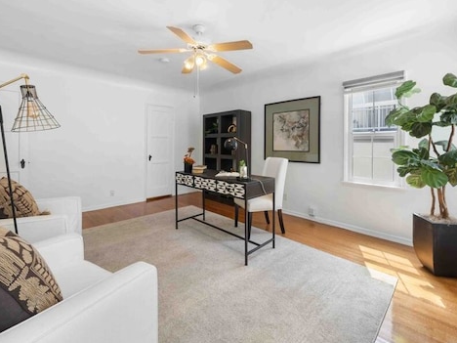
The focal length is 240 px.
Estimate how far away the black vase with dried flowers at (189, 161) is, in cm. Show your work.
Opposite edges: (188, 147), (189, 173)
True span ≈ 33.9 cm
Span in the image = √((189 − 188)² + (173 − 147)²) = 26 px
Depth = focal length × true span / span in the image = 240 × 33.9 / 26 = 312.9 cm
